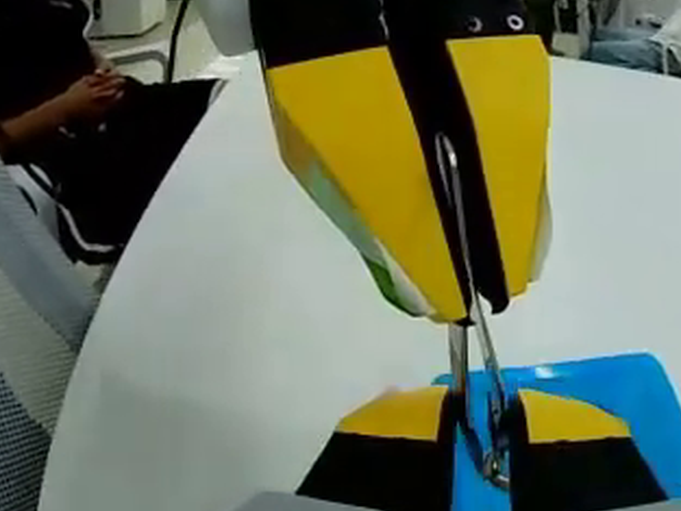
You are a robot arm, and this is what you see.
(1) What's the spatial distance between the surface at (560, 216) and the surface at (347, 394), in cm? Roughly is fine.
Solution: ~24 centimetres
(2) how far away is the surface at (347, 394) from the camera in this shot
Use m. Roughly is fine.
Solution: ~0.25 metres
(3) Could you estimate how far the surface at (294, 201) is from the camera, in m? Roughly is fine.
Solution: ~0.38 metres
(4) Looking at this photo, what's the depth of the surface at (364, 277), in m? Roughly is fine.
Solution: ~0.32 metres
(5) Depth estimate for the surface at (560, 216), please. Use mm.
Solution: ~359 millimetres
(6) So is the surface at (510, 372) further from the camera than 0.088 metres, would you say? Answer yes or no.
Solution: Yes
